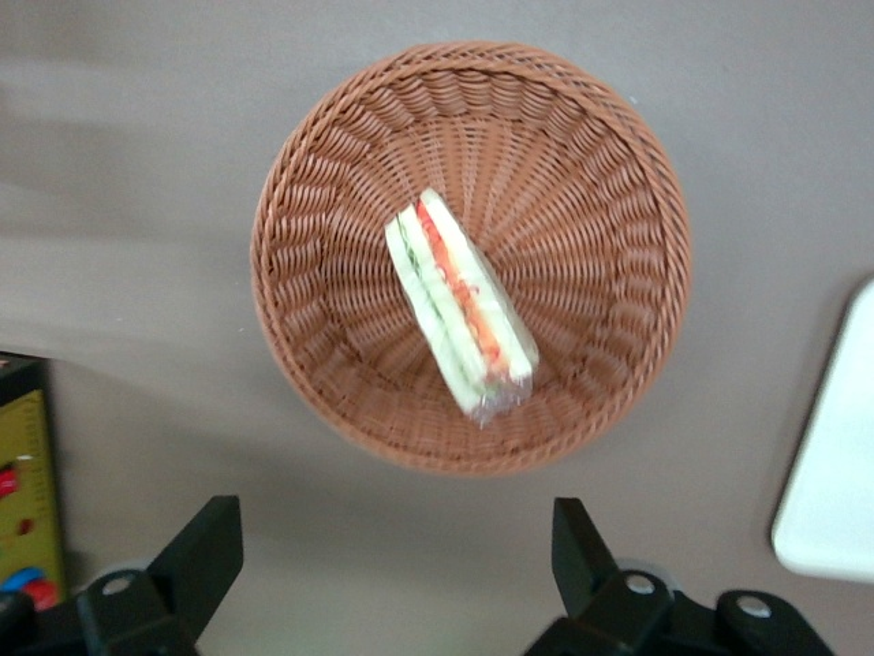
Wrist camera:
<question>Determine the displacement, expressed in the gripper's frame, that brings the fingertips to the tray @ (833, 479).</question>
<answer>right: 34.0 cm, then down: 11.2 cm, then forward: 25.7 cm</answer>
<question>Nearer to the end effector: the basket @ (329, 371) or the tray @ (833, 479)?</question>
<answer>the basket</answer>
